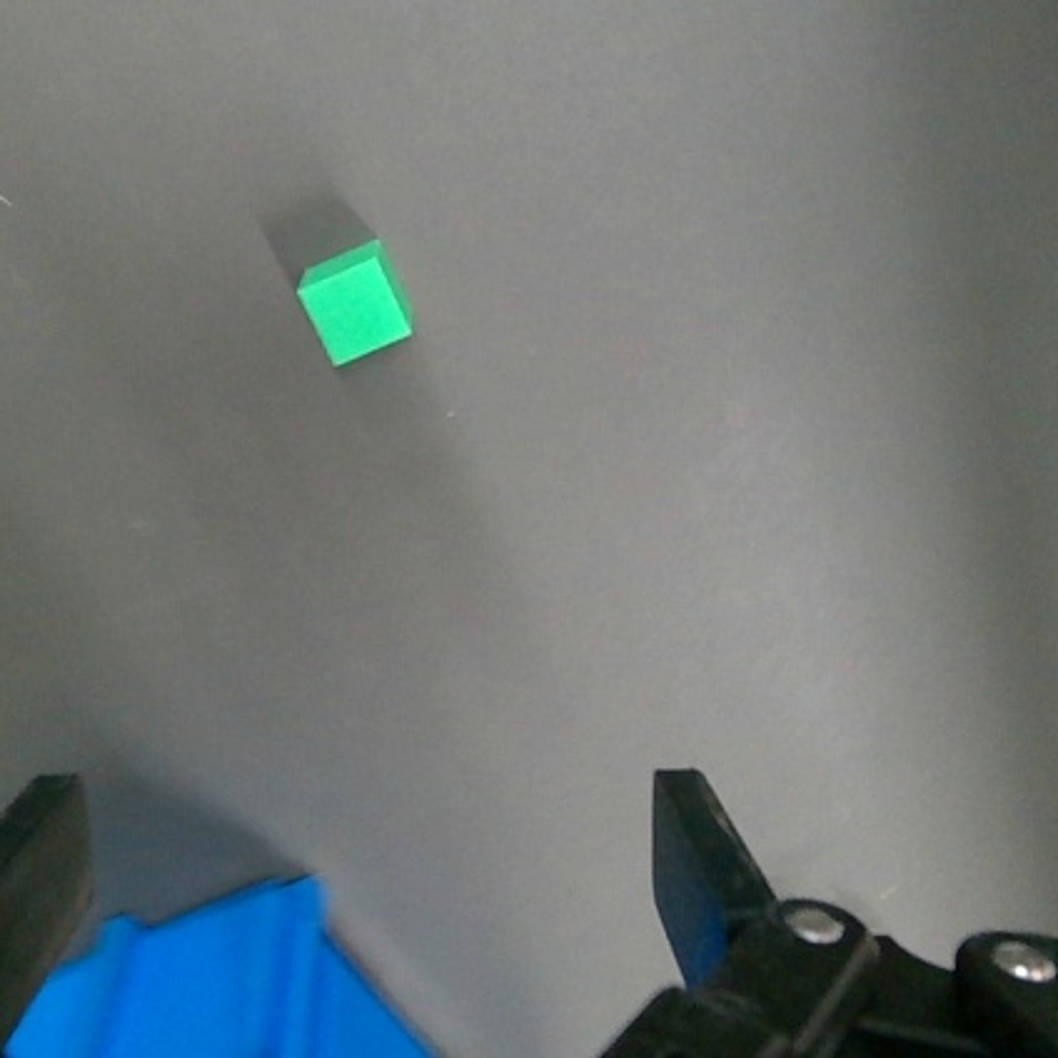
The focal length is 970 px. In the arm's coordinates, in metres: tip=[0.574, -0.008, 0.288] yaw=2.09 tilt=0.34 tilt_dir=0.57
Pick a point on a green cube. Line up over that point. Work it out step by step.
Green cube: at (355, 308)
Going straight down, the gripper lands at: (396, 335)
Offset right in the picture ≈ -0.015 m
Offset up in the picture ≈ 0.022 m
Picture right, in the arm's axes = (cos(yaw), sin(yaw)) = (cos(2.09), sin(2.09)) = (-0.496, 0.868)
Picture up, in the arm's axes = (-sin(yaw), cos(yaw)) = (-0.868, -0.496)
Move = offset right * picture right + offset up * picture up = -0.015 * (-0.496, 0.868) + 0.022 * (-0.868, -0.496) = (-0.012, -0.024) m
New position = tip + move = (0.574, -0.008) + (-0.012, -0.024) = (0.562, -0.032) m
Distance to move = sqrt((-0.012)^2 + (-0.024)^2) = 0.027 m
Lined up already (within 0.02 m)? 0.027 >= 0.02, so no
